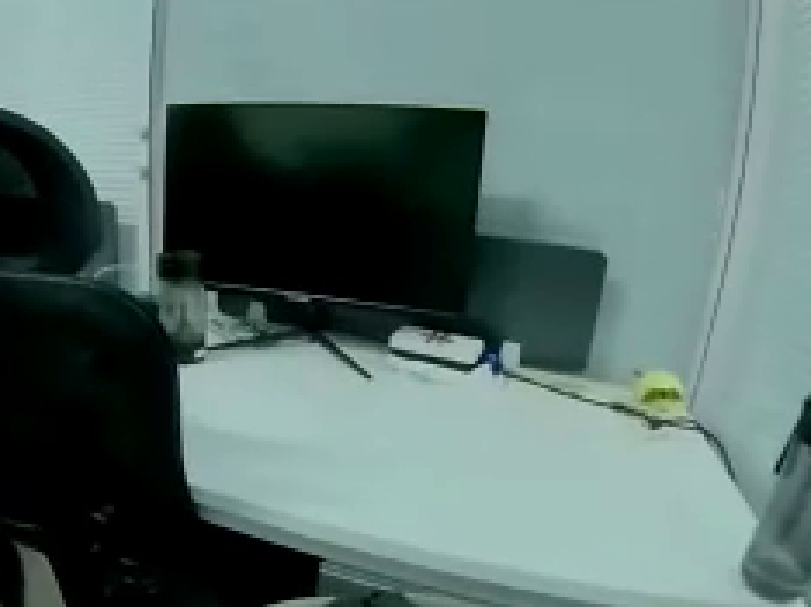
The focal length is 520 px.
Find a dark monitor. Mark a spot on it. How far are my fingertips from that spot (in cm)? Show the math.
Where the fingertips would meet: pixel (335, 577), depth: about 10.7 cm
Dark monitor: pixel (324, 209), depth: about 90.6 cm
Ahead = object depth - fingertip depth = 90.6 - 10.7 = 79.9 cm
Right of the fingertips: about -7.1 cm
Down from the fingertips: about -27.1 cm
Straight-line distance = sqrt(ahead^2 + right^2 + down^2) = sqrt(79.9^2 + (-7.1)^2 + (-27.1)^2) = 84.7 cm
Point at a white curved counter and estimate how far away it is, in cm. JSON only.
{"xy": [459, 473], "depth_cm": 59.1}
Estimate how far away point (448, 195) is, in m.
0.845
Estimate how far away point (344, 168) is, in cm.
87.8
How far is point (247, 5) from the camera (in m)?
0.995
